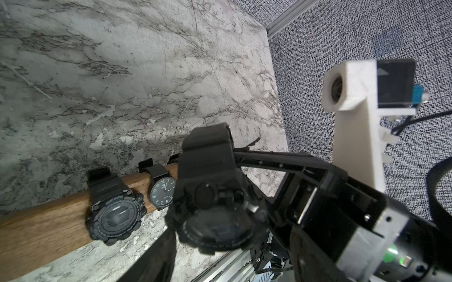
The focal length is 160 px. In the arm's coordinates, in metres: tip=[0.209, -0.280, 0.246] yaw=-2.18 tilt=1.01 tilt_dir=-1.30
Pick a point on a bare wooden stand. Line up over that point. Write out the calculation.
Bare wooden stand: at (44, 231)
Going straight down, the gripper lands at: (230, 233)
Offset right in the image ≈ -0.082 m
Offset up in the image ≈ -0.011 m
Image right, in the arm's axes = (cos(yaw), sin(yaw)) = (cos(-2.18), sin(-2.18)) = (-0.572, -0.820)
Image up, in the arm's axes = (-sin(yaw), cos(yaw)) = (0.820, -0.572)
Move = offset right × image right + offset up × image up = -0.082 × (-0.572, -0.820) + (-0.011) × (0.820, -0.572) = (0.038, 0.074) m
Goal = tip + move = (0.209, -0.280) + (0.038, 0.074) = (0.247, -0.206) m
Length of the move = √(0.038² + 0.074²) = 0.083 m
Lined up to begin with (within 0.02 m)? 0.083 ≥ 0.02, so no
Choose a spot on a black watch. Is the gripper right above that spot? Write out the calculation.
Black watch: at (118, 209)
Going straight down, the gripper lands at: (230, 233)
Offset right in the image ≈ -0.032 m
Offset up in the image ≈ 0.003 m
Image right, in the arm's axes = (cos(yaw), sin(yaw)) = (cos(-2.18), sin(-2.18)) = (-0.572, -0.820)
Image up, in the arm's axes = (-sin(yaw), cos(yaw)) = (0.820, -0.572)
Move = offset right × image right + offset up × image up = -0.032 × (-0.572, -0.820) + 0.003 × (0.820, -0.572) = (0.021, 0.025) m
Goal = tip + move = (0.209, -0.280) + (0.021, 0.025) = (0.230, -0.255) m
Length of the move = √(0.021² + 0.025²) = 0.033 m
Lined up (within 0.02 m)? 0.033 ≥ 0.02, so no
